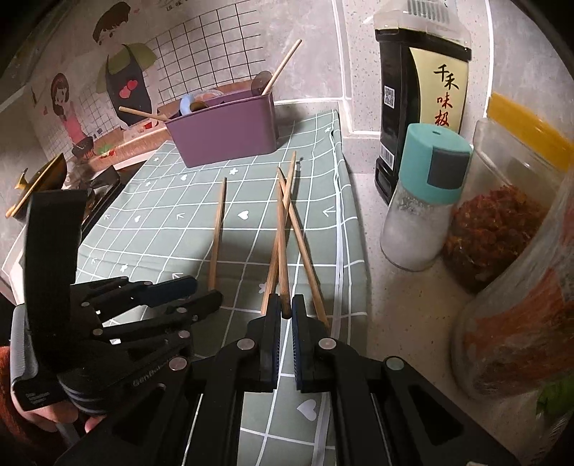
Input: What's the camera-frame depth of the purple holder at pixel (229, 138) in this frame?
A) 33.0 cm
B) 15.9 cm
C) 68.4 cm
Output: A) 33.0 cm
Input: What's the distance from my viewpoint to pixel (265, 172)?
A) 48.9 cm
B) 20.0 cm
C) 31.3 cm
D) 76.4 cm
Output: C) 31.3 cm
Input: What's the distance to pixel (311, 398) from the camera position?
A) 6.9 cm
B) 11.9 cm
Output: B) 11.9 cm
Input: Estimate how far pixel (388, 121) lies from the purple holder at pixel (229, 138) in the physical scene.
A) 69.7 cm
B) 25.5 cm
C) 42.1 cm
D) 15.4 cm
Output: B) 25.5 cm
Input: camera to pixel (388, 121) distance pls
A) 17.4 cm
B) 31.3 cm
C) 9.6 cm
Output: A) 17.4 cm
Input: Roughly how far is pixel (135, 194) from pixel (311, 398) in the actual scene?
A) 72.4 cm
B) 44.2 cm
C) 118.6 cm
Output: B) 44.2 cm
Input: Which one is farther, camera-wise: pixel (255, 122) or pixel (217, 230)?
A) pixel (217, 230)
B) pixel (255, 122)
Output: B) pixel (255, 122)
